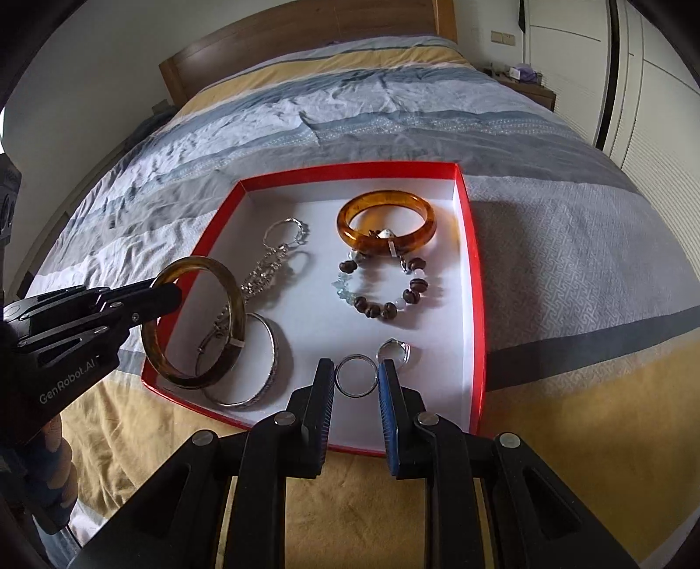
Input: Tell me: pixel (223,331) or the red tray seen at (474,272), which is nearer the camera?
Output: Comparing how far pixel (223,331) and the red tray seen at (474,272) are from the camera, the nearer is the red tray seen at (474,272).
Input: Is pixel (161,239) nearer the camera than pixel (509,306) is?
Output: No.
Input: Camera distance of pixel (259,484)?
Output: The distance between the lens and pixel (259,484) is 4.9 cm.
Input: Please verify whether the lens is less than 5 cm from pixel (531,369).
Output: No.
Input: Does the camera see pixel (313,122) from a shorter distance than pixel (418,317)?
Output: No.
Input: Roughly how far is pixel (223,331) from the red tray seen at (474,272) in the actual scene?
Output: The 3D distance between pixel (223,331) and the red tray seen at (474,272) comes to 17.5 cm.
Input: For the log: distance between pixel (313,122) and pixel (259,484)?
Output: The segment joining pixel (313,122) and pixel (259,484) has a length of 52.1 cm.
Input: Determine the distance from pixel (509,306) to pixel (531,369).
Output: Pixel (509,306) and pixel (531,369) sit about 4.4 cm from each other.
